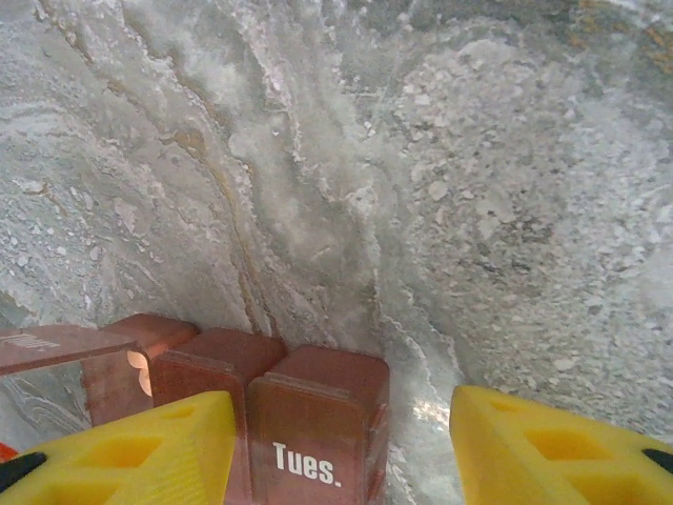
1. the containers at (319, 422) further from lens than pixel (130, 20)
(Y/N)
N.
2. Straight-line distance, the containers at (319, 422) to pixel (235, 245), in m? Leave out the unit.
0.052
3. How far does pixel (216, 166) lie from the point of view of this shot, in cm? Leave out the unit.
10.8
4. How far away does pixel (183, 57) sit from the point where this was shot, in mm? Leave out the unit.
104
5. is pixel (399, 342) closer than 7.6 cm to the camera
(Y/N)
N.
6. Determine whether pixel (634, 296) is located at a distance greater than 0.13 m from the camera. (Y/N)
N.
